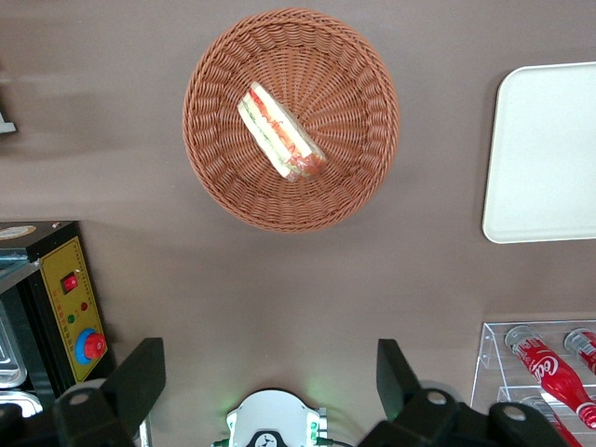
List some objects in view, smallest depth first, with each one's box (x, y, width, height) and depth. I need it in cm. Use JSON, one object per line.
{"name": "wrapped sandwich", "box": [237, 82, 90, 100], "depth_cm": 44.5}
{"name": "brown wicker basket", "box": [183, 8, 217, 225], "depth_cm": 50.3}
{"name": "red soda bottle", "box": [505, 325, 91, 104], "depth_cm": 53.7}
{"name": "black toaster oven", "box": [0, 222, 115, 187], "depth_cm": 53.9}
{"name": "white tray", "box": [483, 62, 113, 181], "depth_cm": 55.8}
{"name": "clear plastic bin", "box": [470, 320, 126, 127], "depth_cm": 68.9}

